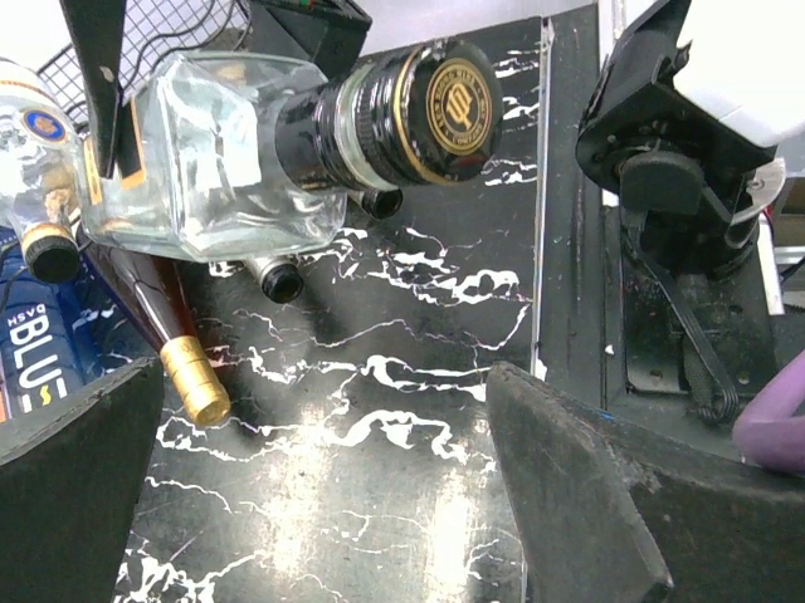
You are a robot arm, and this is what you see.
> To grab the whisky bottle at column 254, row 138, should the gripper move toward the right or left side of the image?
left
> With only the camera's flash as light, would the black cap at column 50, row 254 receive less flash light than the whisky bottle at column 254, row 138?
yes
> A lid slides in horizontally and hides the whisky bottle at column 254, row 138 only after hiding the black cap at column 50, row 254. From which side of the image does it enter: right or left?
left
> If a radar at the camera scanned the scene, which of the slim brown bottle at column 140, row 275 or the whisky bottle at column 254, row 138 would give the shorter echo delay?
the whisky bottle
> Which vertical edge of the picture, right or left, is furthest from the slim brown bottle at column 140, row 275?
right
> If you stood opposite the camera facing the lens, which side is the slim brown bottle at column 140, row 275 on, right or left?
right
